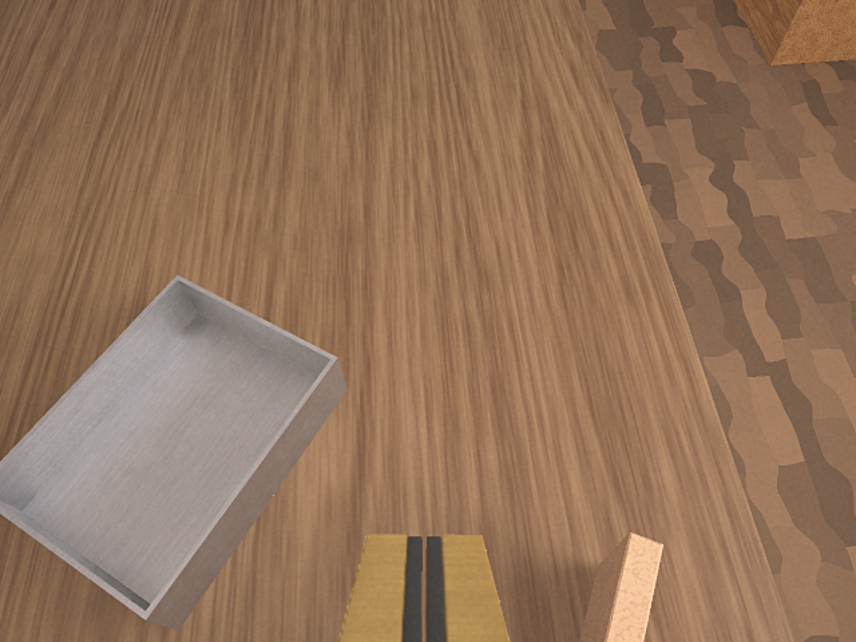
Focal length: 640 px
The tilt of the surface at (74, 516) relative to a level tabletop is 0 deg.
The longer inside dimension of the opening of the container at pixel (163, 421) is 14 centimetres.
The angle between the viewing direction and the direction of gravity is 32 deg.
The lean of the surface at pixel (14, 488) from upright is 0 deg.
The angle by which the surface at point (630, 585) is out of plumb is 90 deg.
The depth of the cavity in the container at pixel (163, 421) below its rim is 4 centimetres.
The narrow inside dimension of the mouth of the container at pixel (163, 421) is 10 centimetres.
